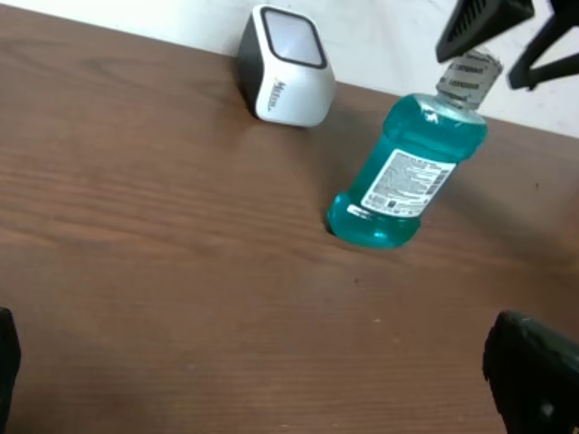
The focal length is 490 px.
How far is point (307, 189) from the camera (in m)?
0.444
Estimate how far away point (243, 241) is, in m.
0.359
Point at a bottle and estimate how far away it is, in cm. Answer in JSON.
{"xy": [433, 129], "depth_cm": 33.3}
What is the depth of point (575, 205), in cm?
63.9
